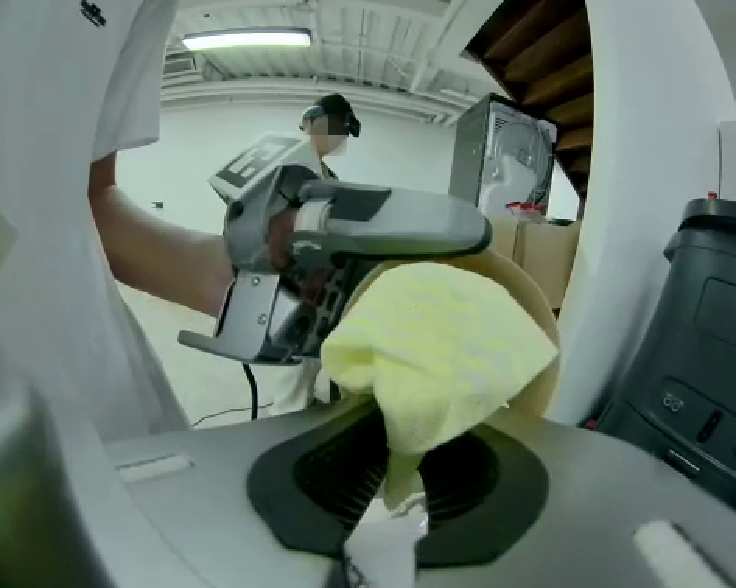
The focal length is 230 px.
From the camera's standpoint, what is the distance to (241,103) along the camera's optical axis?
8.425 feet

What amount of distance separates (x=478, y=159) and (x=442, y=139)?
211.3 cm

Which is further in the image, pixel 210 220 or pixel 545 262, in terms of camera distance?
pixel 210 220

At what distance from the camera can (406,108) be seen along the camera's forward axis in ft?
8.072

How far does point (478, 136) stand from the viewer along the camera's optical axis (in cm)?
116.2

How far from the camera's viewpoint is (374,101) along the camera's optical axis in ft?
8.006

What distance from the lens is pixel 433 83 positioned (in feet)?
6.221

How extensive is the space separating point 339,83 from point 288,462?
3.449m

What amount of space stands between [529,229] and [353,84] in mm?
3107

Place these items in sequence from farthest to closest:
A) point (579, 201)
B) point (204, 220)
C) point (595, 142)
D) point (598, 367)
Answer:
point (204, 220) → point (579, 201) → point (598, 367) → point (595, 142)

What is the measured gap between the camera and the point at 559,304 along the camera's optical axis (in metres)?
0.588

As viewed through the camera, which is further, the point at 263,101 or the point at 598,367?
the point at 263,101

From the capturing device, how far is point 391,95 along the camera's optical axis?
2.302m

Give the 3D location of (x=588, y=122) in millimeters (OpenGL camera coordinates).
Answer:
(1705, 1375, -1069)

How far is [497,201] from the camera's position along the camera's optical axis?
3.884ft

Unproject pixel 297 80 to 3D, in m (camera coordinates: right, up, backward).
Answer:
(-0.978, 2.604, -2.256)

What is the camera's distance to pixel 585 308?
49.3cm

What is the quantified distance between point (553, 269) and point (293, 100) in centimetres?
353.7

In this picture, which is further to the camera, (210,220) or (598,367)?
(210,220)

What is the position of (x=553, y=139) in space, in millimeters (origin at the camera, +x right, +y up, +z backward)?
(1194, 1031, -1060)

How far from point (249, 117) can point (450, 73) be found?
2.649 metres

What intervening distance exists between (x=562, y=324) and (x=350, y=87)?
10.587 feet

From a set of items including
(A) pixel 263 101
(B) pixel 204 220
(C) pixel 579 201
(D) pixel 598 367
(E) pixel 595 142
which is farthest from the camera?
(B) pixel 204 220
